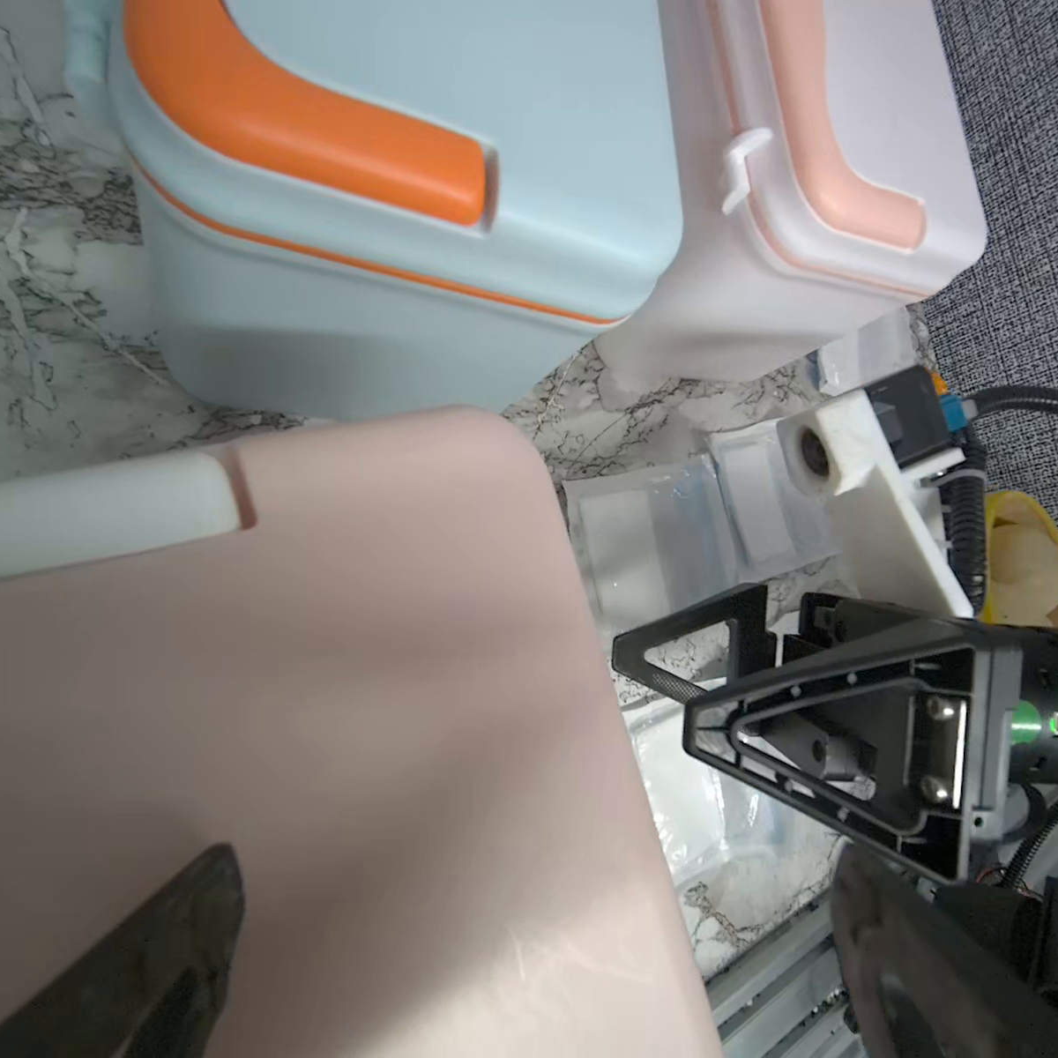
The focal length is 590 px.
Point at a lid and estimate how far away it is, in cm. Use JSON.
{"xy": [443, 141], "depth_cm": 14.3}
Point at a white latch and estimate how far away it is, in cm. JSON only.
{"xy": [736, 182], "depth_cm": 24.4}
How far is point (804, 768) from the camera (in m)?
0.167
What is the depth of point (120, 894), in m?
0.090
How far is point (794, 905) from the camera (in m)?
0.366
